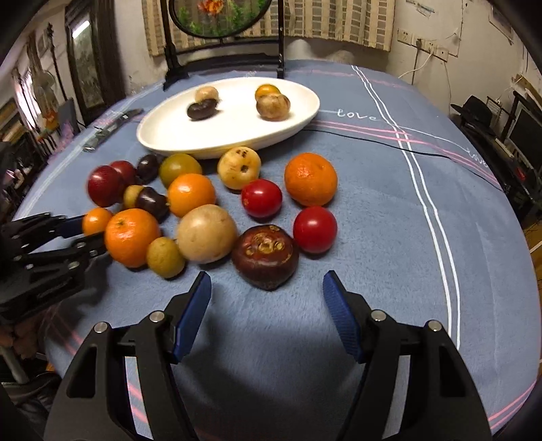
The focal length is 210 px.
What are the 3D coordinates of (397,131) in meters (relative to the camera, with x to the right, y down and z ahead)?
(0.186, -0.129, 0.237)

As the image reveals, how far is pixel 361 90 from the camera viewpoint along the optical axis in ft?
1.15

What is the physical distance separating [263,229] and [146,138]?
0.689 feet

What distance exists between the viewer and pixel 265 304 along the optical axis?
0.12 metres

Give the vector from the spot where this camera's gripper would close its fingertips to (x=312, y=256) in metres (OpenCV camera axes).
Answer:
(0.029, -0.012, 0.011)

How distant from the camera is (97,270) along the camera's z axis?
133 millimetres

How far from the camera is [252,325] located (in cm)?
11.2

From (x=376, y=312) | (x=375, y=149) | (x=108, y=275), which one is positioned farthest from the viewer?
(x=375, y=149)

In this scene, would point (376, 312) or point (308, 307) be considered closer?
point (376, 312)

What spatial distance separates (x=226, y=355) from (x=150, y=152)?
0.25m

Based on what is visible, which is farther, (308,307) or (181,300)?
(308,307)

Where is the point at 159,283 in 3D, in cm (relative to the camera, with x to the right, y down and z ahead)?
(-7.8, 4.4, 13.0)

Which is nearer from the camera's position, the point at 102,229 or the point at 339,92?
the point at 102,229

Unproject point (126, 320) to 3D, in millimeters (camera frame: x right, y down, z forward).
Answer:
(-100, 70, 109)

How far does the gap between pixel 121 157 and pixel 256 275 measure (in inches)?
10.89

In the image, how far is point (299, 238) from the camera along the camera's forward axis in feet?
0.42

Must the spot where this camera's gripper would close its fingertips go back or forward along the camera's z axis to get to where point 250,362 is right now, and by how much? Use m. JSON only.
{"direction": "back", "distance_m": 0.032}

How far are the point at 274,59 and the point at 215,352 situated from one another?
0.63 m

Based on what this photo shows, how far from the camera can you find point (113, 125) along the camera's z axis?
1.071 feet

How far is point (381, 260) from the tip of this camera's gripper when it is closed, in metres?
0.08

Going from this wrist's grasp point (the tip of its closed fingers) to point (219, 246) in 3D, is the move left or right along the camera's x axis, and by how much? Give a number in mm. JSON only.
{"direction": "left", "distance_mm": 31}

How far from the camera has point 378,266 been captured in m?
0.13

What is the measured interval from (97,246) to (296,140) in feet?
0.76

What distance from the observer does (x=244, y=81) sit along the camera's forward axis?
322 millimetres

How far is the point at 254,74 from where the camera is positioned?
47.3cm

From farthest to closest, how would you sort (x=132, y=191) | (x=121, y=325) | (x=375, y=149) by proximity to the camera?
(x=375, y=149), (x=132, y=191), (x=121, y=325)

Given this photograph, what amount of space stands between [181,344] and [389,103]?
17.94 inches
